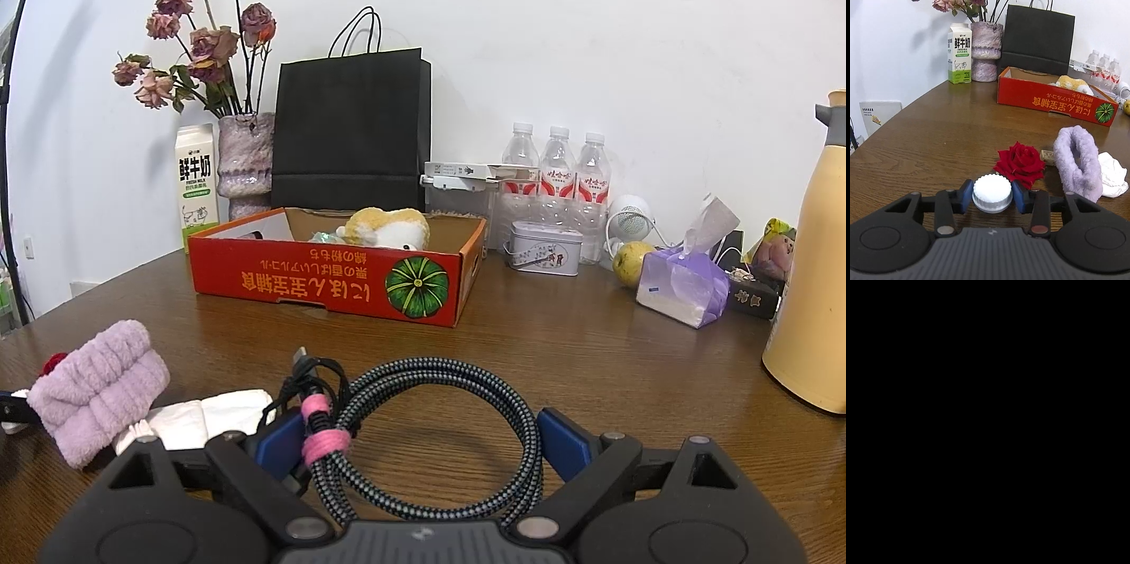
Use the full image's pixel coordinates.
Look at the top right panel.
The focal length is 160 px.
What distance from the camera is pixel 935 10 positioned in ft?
1.741

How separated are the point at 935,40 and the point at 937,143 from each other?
2.056 feet

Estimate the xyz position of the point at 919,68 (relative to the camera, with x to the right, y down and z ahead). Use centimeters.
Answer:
(-35.3, -36.1, 69.4)

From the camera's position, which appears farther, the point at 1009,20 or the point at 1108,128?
the point at 1009,20

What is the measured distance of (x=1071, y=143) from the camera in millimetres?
175

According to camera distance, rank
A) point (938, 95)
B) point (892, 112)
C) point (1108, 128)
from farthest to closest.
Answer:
point (892, 112)
point (938, 95)
point (1108, 128)

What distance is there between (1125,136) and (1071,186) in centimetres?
34.4

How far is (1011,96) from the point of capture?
1.226 ft

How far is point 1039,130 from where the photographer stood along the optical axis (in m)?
0.295

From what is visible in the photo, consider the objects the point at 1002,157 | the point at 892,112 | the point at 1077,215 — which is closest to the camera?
the point at 1077,215

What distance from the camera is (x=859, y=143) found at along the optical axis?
995mm

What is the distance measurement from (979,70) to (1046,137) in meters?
0.416

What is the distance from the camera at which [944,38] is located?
60.5 centimetres

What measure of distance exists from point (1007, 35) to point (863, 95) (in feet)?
3.202

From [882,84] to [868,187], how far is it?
87.2 cm

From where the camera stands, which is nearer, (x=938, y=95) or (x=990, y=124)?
(x=990, y=124)

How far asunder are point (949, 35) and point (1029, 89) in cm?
36.7

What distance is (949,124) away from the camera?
11.54 inches

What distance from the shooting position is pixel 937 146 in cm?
23.4

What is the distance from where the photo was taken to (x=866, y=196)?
0.141m

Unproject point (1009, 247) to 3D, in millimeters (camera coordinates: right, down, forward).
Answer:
(7, 39, 48)

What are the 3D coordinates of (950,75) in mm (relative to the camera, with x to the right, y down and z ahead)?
(-149, -241, 559)

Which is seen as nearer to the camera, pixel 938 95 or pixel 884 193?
pixel 884 193
